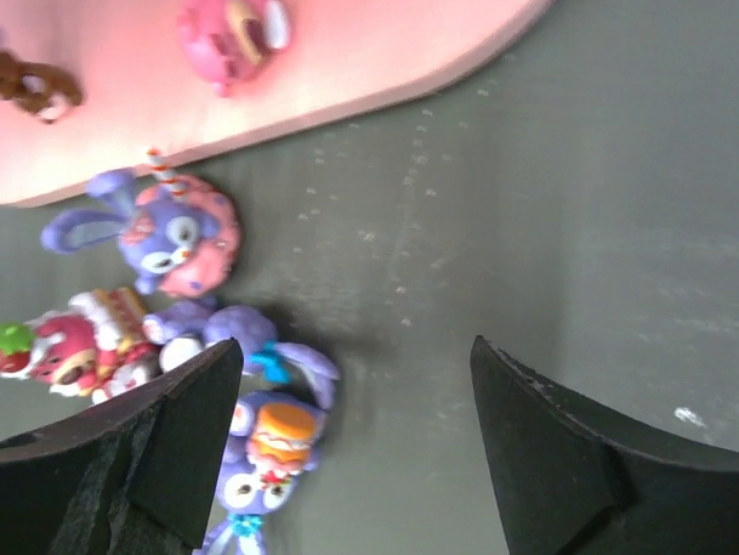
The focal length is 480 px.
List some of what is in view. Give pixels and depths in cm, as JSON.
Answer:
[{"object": "burger", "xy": [265, 457], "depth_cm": 19.0}]

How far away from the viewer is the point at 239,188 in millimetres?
239

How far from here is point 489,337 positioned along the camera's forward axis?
19.6 centimetres

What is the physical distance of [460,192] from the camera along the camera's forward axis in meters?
0.200

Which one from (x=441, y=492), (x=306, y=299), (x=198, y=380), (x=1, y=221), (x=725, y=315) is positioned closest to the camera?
(x=198, y=380)

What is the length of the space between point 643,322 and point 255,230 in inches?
6.87

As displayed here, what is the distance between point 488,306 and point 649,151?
8.3cm

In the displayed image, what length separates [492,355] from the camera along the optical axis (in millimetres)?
128

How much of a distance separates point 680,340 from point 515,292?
0.199 ft

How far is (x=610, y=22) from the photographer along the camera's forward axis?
0.180 meters

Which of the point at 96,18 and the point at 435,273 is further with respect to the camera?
the point at 96,18

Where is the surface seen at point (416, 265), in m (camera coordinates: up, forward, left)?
(0.005, 0.207, -0.020)

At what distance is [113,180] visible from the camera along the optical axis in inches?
6.46

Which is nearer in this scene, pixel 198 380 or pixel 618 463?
pixel 618 463

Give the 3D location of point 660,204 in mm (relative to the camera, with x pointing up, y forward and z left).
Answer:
(27, 174, -107)

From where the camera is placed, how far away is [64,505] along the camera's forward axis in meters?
0.060

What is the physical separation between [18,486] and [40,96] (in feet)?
0.776

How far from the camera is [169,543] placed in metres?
0.093
